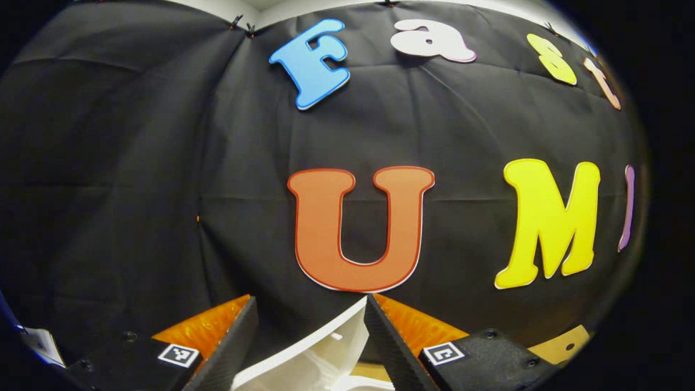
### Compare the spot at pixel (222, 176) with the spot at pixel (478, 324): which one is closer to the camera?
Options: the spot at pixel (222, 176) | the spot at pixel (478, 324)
the spot at pixel (478, 324)

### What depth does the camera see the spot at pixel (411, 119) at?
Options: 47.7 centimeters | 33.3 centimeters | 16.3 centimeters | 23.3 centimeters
47.7 centimeters

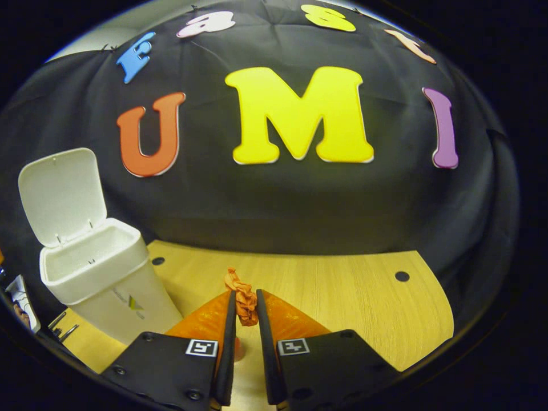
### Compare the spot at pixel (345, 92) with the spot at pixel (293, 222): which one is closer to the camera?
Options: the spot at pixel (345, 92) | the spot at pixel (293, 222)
the spot at pixel (345, 92)

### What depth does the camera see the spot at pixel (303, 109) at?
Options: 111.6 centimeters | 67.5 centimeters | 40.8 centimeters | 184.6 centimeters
40.8 centimeters

